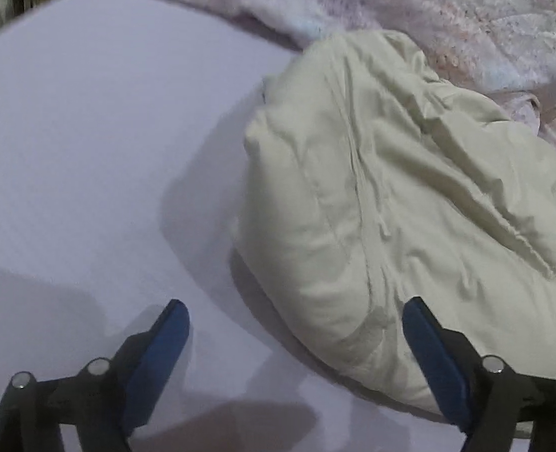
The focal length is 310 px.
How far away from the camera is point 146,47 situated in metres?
0.20

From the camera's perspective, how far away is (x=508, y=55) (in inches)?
8.46

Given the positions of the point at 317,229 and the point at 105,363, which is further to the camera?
the point at 317,229

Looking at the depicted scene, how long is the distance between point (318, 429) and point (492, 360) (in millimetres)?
97

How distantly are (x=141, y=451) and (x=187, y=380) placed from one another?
1.66 inches

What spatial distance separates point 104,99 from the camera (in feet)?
0.54

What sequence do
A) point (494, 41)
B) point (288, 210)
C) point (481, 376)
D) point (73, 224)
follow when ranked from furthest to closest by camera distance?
point (494, 41)
point (73, 224)
point (288, 210)
point (481, 376)

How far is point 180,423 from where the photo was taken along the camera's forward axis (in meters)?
0.11

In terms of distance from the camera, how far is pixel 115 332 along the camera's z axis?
11.6 centimetres

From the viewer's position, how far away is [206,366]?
0.12 m

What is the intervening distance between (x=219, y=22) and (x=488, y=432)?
328 mm

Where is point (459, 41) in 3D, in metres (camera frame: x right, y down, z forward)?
(0.173, -0.179, 0.219)

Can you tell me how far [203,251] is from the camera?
0.488 feet

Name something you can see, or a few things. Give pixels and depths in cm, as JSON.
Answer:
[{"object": "folded beige jacket", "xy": [425, 217], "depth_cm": 18.0}, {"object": "bed", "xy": [49, 137], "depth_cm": 14.0}]

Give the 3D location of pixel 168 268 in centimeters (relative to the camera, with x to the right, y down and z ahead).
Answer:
(-5.2, 2.0, 13.9)

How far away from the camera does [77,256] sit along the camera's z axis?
4.85 inches

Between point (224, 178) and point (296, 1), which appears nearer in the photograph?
point (224, 178)

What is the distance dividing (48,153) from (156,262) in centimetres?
9.4
